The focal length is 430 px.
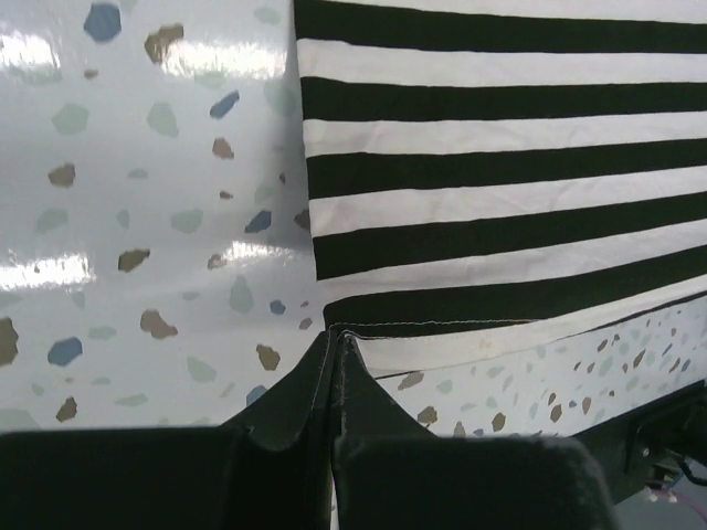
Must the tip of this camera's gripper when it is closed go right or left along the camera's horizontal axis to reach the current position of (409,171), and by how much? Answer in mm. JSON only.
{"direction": "right", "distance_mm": 35}

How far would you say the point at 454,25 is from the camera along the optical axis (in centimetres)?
22.3

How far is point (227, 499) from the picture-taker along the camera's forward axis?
35 mm

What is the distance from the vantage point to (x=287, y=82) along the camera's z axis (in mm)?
207

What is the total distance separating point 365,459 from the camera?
3.2 cm

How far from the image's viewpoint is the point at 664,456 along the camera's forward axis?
486mm

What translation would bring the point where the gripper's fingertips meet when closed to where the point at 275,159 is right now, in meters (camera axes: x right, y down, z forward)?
(-0.034, -0.079, 0.067)

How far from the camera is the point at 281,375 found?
25.4cm

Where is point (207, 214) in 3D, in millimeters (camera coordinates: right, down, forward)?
(-75, -26, 209)

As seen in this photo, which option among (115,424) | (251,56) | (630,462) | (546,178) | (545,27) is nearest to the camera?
(251,56)

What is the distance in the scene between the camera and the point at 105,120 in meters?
0.18

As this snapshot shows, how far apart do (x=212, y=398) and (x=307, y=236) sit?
0.10 m

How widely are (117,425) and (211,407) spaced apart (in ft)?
0.15

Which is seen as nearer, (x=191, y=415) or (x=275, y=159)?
(x=275, y=159)

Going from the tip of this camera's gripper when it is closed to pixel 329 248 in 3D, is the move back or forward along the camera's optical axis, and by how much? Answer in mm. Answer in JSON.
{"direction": "forward", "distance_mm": 88}

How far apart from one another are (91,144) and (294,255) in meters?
0.11

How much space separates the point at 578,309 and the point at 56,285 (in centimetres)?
32.6

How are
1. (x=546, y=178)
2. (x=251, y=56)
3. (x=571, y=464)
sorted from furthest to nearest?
(x=546, y=178) → (x=251, y=56) → (x=571, y=464)

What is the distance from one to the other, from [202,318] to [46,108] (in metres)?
0.11

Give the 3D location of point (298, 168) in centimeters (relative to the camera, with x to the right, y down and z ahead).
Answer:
(-3.2, -5.2, 22.1)

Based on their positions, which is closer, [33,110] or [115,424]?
[33,110]

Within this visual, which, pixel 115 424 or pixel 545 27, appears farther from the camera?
pixel 545 27

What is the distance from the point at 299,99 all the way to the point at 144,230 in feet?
0.32

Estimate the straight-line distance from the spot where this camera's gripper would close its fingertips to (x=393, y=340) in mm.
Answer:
124

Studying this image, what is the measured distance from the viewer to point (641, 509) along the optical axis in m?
0.53

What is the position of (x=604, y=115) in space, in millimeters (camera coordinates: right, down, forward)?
(160, -101, 279)

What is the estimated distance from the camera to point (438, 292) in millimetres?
265
